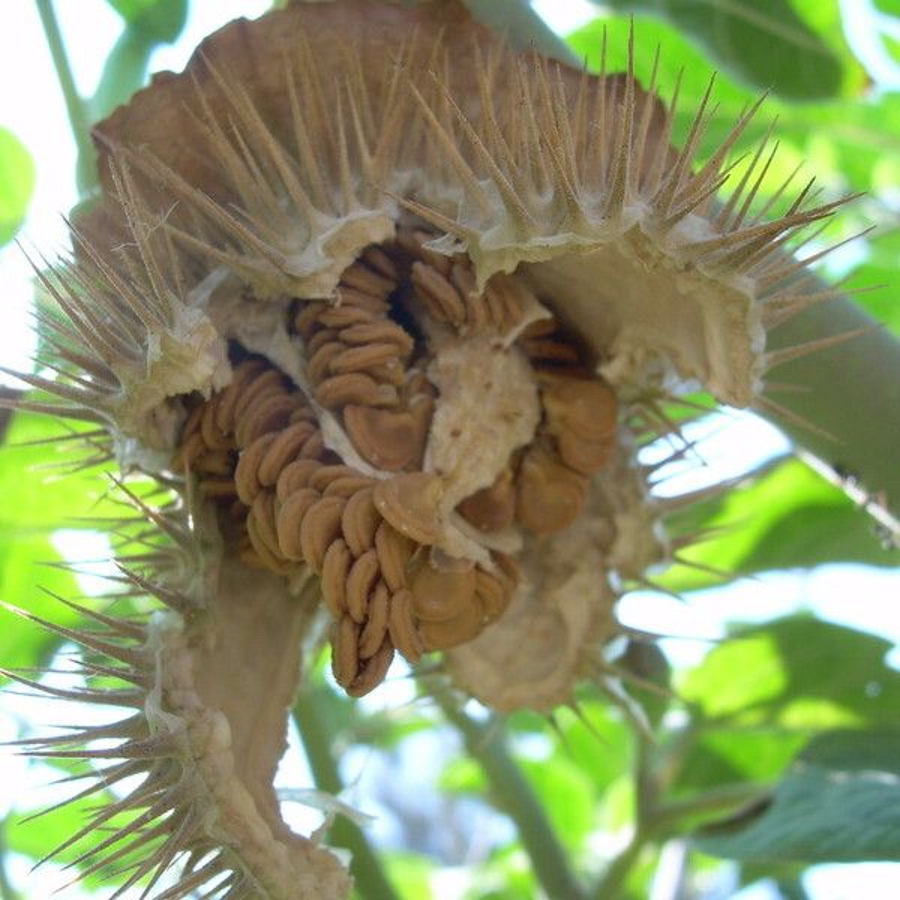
Query: Tell me the distance between the camera and the brown seed near (548,494). Answer in a sentence.
Result: The camera sees the brown seed near (548,494) at a depth of 4.4 inches.
Query: Tell me the distance between the camera and the cluster of seeds near (392,435). Answer in a sentence.
Result: The camera sees the cluster of seeds near (392,435) at a depth of 4.2 inches.
Query: Could you tell me the width of the cluster of seeds near (392,435)? Answer in a sentence.
Result: In reality, the cluster of seeds near (392,435) is 0.9 inches wide.
